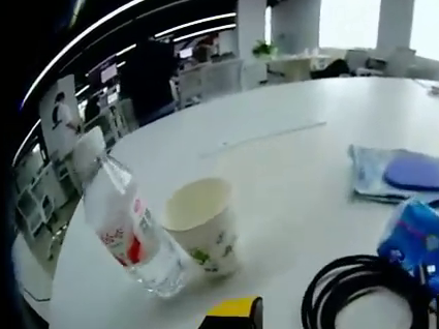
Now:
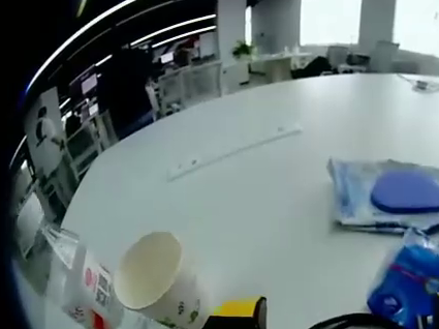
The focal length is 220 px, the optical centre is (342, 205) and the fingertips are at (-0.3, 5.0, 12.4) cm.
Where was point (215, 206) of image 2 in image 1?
[245, 178]
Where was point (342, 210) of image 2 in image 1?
[359, 182]
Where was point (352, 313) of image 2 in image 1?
[364, 255]
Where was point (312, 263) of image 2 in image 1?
[331, 222]
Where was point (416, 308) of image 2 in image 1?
[418, 259]
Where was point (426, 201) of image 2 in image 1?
[431, 182]
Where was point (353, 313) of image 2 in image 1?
[365, 255]
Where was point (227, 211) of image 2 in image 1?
[257, 182]
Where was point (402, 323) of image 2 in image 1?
[405, 269]
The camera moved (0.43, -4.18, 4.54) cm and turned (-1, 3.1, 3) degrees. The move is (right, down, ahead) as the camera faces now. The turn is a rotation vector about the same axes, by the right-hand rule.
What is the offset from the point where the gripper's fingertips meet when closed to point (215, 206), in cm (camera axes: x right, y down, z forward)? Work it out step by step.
Same point in image 1: (245, 178)
Lens distortion: too large to triangulate
Estimated depth ≈ 26.9 cm
Right of the camera ≈ -17.7 cm
Down from the camera ≈ 0.1 cm
From the fingertips = (right, down, depth) - fingertips = (-17.7, 0.1, 26.9) - (-0.3, 5.0, 12.4) = (-17.4, -4.9, 14.5) cm
Would the fingertips close on that exact spot? no
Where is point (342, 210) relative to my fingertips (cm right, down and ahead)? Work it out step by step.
Same point in image 1: (359, 182)
Lens distortion: small
Without the rotation = (359, 182) rotated by (1, -3.1, -3) degrees = (346, 178)
Parallax in y = 178 - 210 = -32 px
Pixels from centre = 178 - 205 = -27 px
Depth = (focal length · move down - pixels from centre · move ahead) / parallax = (220 · (-4.18) - (-27) · 4.54) / (-32) = (-919.6 - (-122.58)) / (-32) = -797.02 / (-32) = 24.9 cm
Right of the camera = (x - centre x) · depth / focal length = (342 - 342) · 24.9 / 220 = 0.0 cm
Down from the camera = (y - centre y) · depth / focal length = (210 - 205) · 24.9 / 220 = 0.6 cm
From the fingertips = (right, down, depth) - fingertips = (0.0, 0.6, 24.9) - (-0.3, 5.0, 12.4) = (0.3, -4.4, 12.5) cm
Would the fingertips close on that exact spot? no
